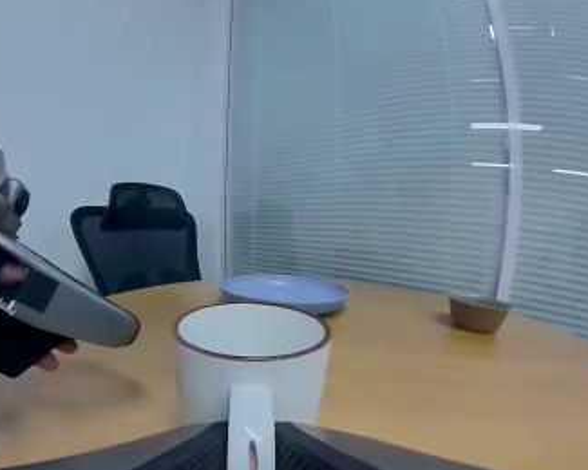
### The surface at (214, 246) — depth?
A) 23.6 inches B) 49.9 inches
B)

### Guess how far the surface at (134, 250) is from the lens.
A) 10.0 inches B) 34.0 inches C) 18.5 inches
B)

### how far away is the surface at (134, 250) from the surface at (214, 257)
A) 25.5 inches B) 55.3 inches C) 17.3 inches D) 37.6 inches
C)

### What's the depth of the surface at (458, 183) in this frame?
A) 29.2 inches B) 13.6 inches
A)

### Measure how far the surface at (283, 219) and the surface at (458, 183) are from each other.
A) 24.8 inches B) 12.4 inches
A)

